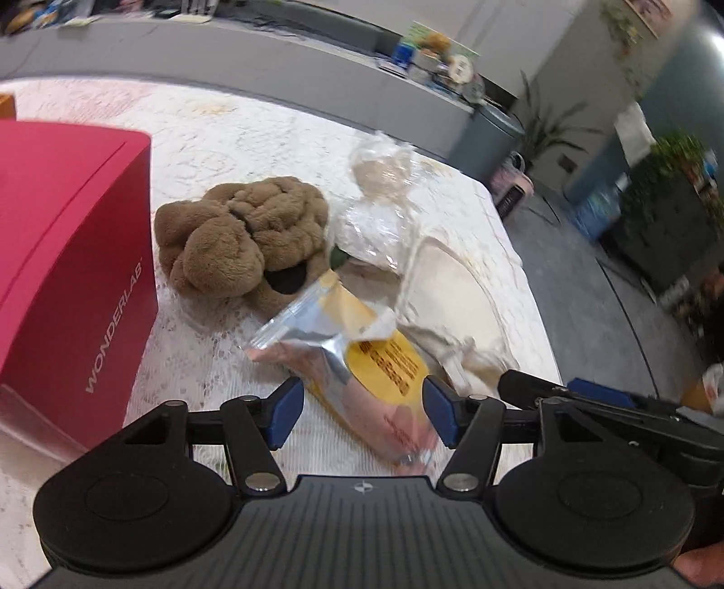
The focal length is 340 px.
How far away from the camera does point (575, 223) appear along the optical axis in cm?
200.7

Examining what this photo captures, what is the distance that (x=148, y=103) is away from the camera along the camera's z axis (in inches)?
12.10

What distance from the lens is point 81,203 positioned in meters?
0.07

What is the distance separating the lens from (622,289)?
5.947 feet

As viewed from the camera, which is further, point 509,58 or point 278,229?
point 509,58

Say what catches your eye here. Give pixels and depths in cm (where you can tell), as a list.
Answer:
- red box (69,271)
- brown plush toy (239,235): 17.9 cm
- white table (218,136): 31.4 cm

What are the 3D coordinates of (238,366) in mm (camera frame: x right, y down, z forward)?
(-71, 37, 186)

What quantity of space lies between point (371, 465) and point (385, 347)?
0.232 ft

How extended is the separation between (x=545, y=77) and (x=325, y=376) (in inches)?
81.29

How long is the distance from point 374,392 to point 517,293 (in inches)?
10.20

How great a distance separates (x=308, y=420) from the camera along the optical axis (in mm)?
184

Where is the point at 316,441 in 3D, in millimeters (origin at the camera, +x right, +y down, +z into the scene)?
(-25, 78, 179)

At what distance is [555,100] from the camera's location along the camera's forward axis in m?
1.48

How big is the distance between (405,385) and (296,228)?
117mm

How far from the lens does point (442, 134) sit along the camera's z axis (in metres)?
1.50

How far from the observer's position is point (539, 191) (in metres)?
2.00

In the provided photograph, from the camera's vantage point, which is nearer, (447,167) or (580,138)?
(447,167)

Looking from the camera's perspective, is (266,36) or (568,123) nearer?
(266,36)
